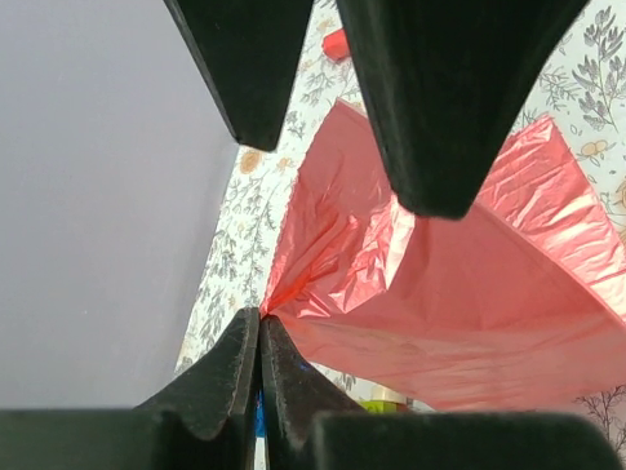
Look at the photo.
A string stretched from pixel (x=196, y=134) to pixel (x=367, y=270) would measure fifty-six centimetres.
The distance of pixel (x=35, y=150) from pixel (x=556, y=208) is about fifty centimetres.
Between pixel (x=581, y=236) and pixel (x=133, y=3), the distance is fifty-five centimetres.
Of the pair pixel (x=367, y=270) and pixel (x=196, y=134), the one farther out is pixel (x=196, y=134).
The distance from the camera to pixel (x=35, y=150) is fifty-two centimetres.
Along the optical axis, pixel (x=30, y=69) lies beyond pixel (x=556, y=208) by thirteen centimetres.
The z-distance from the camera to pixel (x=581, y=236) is thirty-seven centimetres.
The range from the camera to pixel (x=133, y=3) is sixty-one centimetres.
